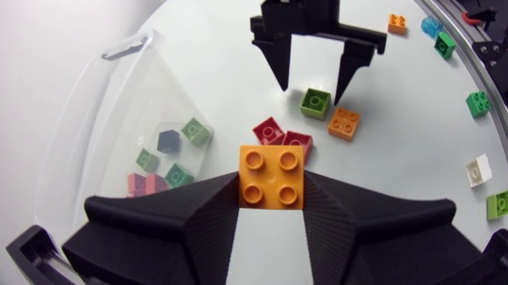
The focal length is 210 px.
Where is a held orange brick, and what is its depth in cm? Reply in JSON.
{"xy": [271, 173], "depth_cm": 9.6}
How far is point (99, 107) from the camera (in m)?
0.24
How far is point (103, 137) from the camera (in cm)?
13.1
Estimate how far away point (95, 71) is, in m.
0.24
